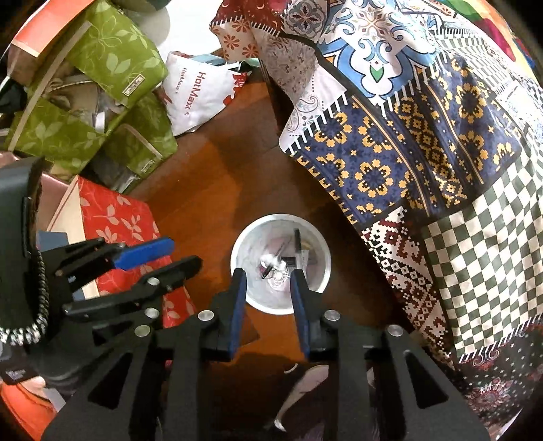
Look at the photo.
What distance is point (417, 275) from the camera at?
roughly 19.4 centimeters
How far is point (398, 229) from where the picture was taken?
roughly 20.6 centimeters
What distance is point (155, 218) from the camera at?
roughly 68.3 centimeters
What is the depth value of point (340, 66)?
roughly 14.1 centimeters
Please estimate how far point (398, 229) lies from point (347, 206).
roughly 6.8 centimeters
